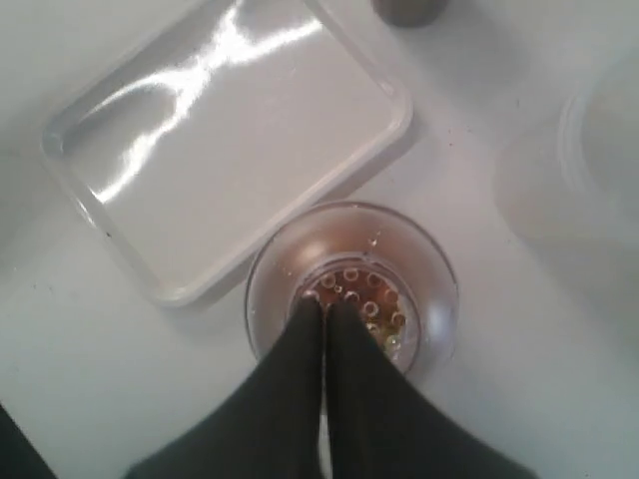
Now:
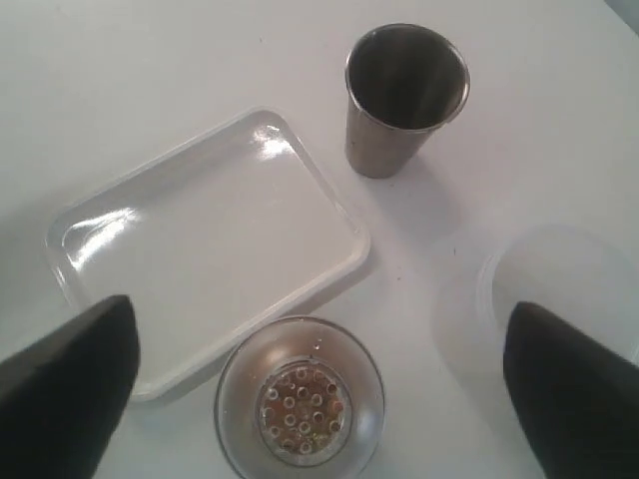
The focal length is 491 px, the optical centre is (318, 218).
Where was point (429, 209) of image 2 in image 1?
[482, 54]
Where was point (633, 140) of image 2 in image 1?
out of view
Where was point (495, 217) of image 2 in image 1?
[567, 53]
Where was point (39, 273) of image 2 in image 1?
[45, 187]
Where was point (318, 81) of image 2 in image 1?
out of view
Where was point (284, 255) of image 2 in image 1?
[310, 135]
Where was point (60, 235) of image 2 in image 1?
[58, 142]
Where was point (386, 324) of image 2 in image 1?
[439, 200]
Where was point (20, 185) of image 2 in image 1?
[5, 91]
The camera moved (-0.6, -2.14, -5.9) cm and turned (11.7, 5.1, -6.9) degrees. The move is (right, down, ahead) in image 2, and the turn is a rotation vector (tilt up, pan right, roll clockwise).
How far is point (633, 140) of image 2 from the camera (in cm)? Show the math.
Same point in image 1: out of view, so can't triangulate
Depth ≈ 48.6 cm
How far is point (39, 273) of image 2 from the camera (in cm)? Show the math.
Same point in image 1: (45, 187)
Lens distortion: small
Without the rotation = (45, 187) rotated by (-11.7, -5.1, 6.9) degrees = (-16, 251)
Shift in x = -16 - 39 = -55 px
Pixels from centre = -16 - 318 = -334 px
Depth = (focal length · move right - pixels from centre · move ahead) / shift = (491 · (-0.6) - (-334) · (-5.9)) / (-55) = (-294.6 - 1970.6) / (-55) = -2265.2 / (-55) = 41.2 cm
